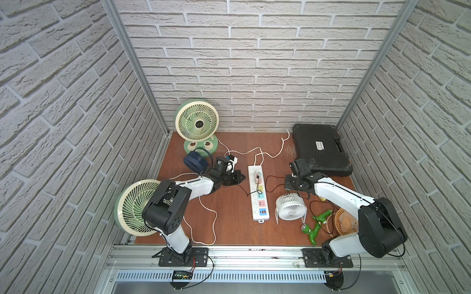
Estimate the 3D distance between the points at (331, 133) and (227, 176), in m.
0.734
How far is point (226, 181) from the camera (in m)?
0.804
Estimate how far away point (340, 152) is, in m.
1.069
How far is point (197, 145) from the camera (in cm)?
111.1
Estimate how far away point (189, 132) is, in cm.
94.3
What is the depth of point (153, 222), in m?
0.469
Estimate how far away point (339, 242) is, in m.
0.609
